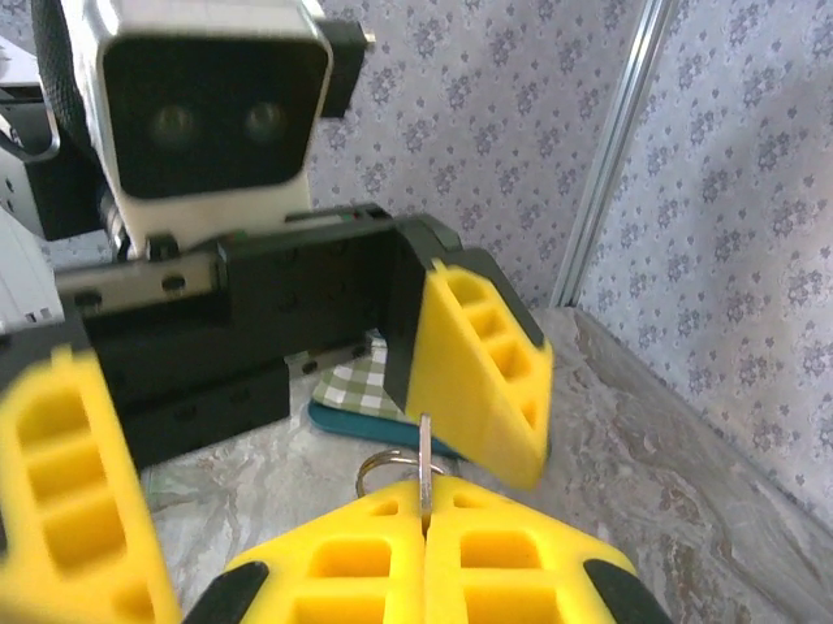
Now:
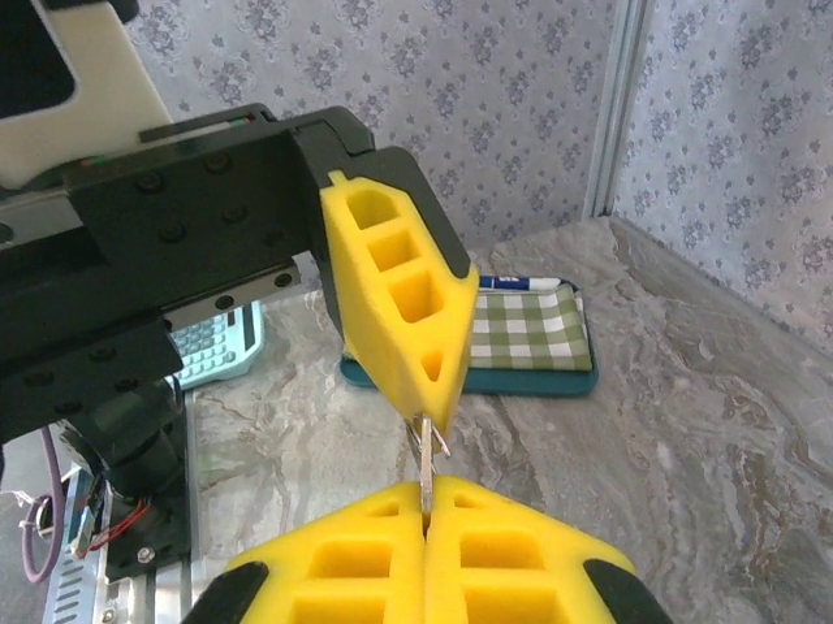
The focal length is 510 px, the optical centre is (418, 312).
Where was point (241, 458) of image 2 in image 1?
[196, 484]
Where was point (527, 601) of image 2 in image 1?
on the gripper
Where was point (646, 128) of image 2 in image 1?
[616, 235]
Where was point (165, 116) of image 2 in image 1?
moved
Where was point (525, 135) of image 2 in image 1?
[509, 222]
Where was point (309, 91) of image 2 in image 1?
[323, 149]
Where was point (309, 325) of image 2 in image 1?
hidden
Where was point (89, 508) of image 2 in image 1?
hidden
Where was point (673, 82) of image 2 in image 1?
[644, 201]
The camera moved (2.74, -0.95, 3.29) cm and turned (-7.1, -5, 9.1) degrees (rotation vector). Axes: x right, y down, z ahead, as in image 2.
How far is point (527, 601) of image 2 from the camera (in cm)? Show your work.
Match in image 1: it moves with the camera, so can't triangulate
Depth by eye ~ 5.9 cm
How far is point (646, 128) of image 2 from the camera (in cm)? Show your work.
Match in image 1: (616, 235)
Lens distortion: small
With the camera's turn undone = (616, 235) rotated by (7.1, 5, -9.1) degrees = (655, 128)
Parallax in x = 655 - 646 = 9 px, too small to triangulate
Depth by eye ~ 80.5 cm
